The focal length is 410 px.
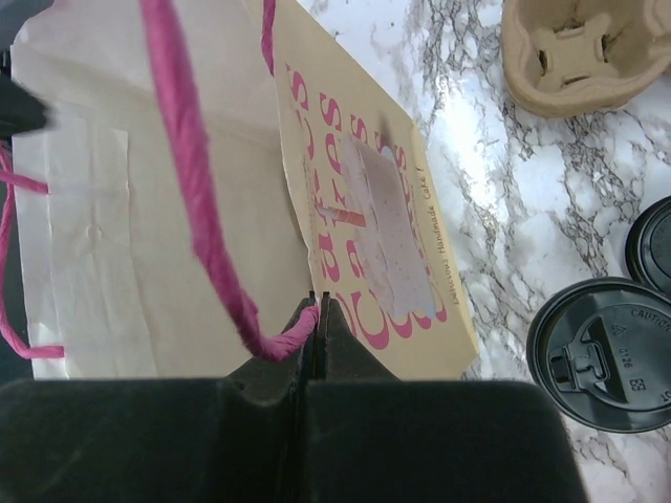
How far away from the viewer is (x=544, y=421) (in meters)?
0.032

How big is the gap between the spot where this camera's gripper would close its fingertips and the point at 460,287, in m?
0.246

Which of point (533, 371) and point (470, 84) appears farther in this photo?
point (470, 84)

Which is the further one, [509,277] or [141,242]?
[509,277]

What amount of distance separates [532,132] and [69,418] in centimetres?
39.3

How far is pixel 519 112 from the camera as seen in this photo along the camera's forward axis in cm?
35.8

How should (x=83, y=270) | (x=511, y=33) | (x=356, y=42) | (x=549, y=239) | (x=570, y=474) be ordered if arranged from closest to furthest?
(x=570, y=474), (x=83, y=270), (x=511, y=33), (x=549, y=239), (x=356, y=42)

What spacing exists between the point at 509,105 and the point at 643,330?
22.0cm

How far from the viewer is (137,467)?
0.098 ft

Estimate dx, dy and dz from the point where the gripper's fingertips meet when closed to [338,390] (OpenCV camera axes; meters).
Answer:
(0.006, -0.008, -0.115)

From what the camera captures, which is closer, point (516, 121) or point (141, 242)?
point (141, 242)

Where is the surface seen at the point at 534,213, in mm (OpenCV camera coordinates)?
(169, -35, 353)

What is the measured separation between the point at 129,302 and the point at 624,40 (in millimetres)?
383

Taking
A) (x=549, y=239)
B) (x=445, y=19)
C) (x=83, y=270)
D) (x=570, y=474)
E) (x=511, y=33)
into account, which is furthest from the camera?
(x=445, y=19)

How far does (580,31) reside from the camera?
0.323 metres

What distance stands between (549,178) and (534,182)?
0.042 ft

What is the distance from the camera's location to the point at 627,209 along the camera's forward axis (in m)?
0.331

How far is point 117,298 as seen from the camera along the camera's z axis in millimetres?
224

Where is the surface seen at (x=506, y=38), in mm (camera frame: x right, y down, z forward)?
(126, -161, 304)

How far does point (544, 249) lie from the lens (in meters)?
0.350

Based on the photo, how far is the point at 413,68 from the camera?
0.389 metres

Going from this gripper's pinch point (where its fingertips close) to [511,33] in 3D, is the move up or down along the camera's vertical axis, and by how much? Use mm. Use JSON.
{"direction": "up", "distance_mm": 184}

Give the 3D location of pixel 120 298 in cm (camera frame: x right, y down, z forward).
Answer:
(-12.0, 2.4, 22.5)

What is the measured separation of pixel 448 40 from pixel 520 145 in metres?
0.120

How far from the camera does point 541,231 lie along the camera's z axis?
0.351 m

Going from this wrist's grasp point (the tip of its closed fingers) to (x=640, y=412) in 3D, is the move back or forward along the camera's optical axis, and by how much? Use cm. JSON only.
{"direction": "forward", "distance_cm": 7.7}

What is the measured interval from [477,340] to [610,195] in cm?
16.3
